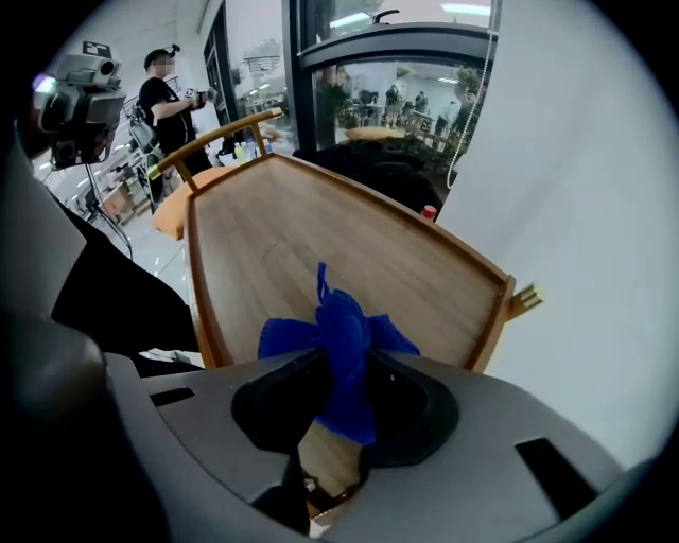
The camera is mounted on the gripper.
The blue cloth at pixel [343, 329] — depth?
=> 9.8 centimetres
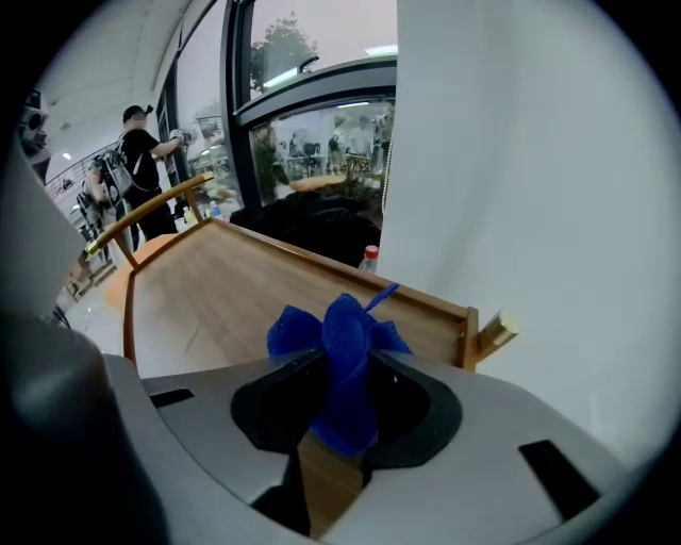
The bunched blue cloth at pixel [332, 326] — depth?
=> 10.0 centimetres
